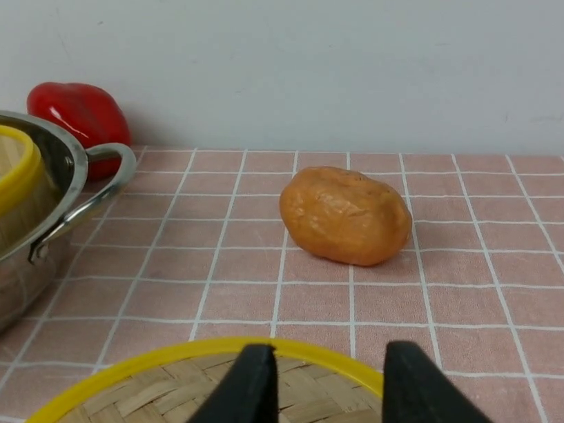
At what distance from the camera does the lid at pixel column 130, row 401 appear? The depth is 30.5 cm.
Let me know the depth of the spot at pixel column 88, row 43. 55.1 cm.
Need the farther of the spot at pixel column 201, row 40 and the spot at pixel column 253, row 243 from the camera. That would be the spot at pixel column 201, row 40.
Measured from the camera, is the spot at pixel column 326, row 178 farther than the spot at pixel column 176, row 164? No
how far away is the lid at pixel column 130, row 401 from the spot at pixel column 202, row 284 My estimate is 11.5 cm.
Camera distance of the spot at pixel column 479, row 212? It's about 47.8 cm away.
need distance the spot at pixel column 176, row 164 to the spot at pixel column 201, row 40 It comes to 10.9 cm.
